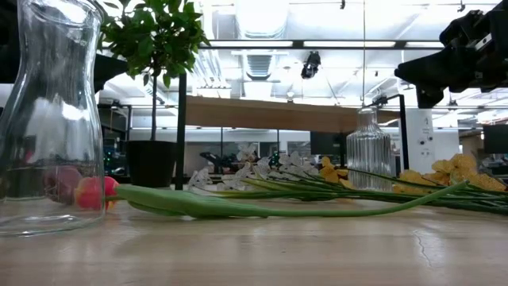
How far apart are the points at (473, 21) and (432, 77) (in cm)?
9.9
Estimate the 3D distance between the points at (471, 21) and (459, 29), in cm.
1.8
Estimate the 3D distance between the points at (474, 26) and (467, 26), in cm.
5.6
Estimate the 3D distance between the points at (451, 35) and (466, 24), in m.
0.027
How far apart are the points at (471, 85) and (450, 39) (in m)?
0.087
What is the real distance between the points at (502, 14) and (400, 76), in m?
0.130
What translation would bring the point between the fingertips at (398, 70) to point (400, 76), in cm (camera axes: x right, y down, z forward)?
0.7, 0.9, 0.5
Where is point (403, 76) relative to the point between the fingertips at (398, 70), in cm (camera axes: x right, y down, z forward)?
1.0, 0.9, 0.2
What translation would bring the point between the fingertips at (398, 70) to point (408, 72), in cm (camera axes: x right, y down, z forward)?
1.0, 0.6, -1.0
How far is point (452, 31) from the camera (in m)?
0.410
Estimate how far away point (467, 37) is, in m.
0.388
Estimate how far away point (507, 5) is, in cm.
39.0
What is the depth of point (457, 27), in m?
0.399
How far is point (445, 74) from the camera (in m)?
0.369
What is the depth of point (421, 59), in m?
0.388
